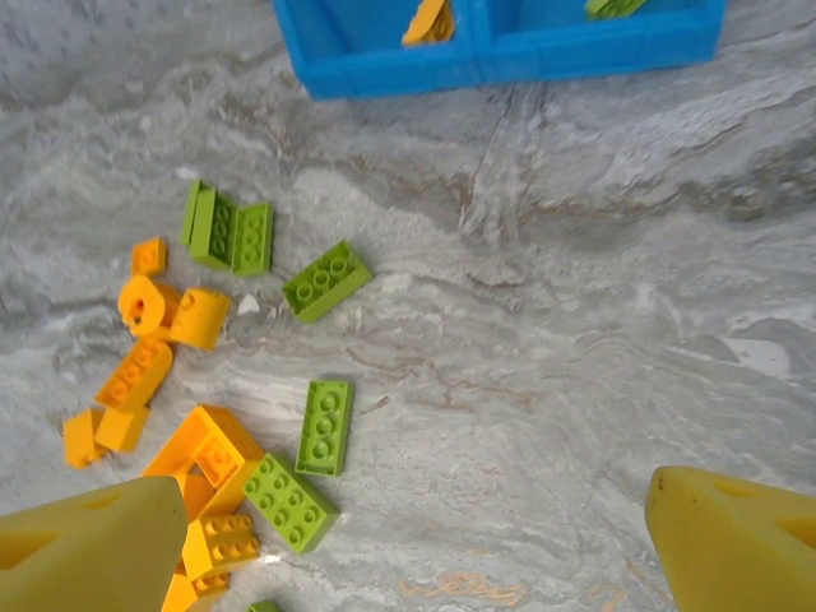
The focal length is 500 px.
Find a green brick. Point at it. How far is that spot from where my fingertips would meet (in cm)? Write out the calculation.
Where the fingertips would meet: pixel (415, 495), depth ≈ 9.3 cm
Green brick: pixel (325, 426), depth ≈ 35.0 cm
Forward = object depth - fingertip depth = 35.0 - 9.3 = 25.7 cm
Right of the fingertips ≈ -6.0 cm
Down from the fingertips ≈ 4.9 cm
Total distance = √(forward² + right² + down²) = √(25.7² + (-6.0)² + 4.9²) = 26.8 cm
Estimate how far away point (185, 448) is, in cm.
37.0
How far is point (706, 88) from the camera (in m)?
0.34
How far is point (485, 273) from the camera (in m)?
0.35
